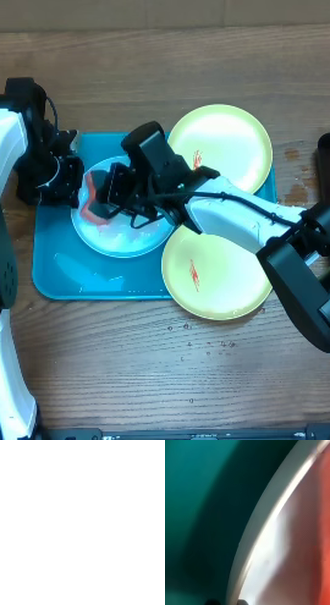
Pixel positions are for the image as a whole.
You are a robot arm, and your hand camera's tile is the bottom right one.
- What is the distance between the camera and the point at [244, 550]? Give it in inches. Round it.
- about 4 in
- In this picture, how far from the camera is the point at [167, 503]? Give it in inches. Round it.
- about 3 in
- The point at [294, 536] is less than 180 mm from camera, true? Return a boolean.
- true
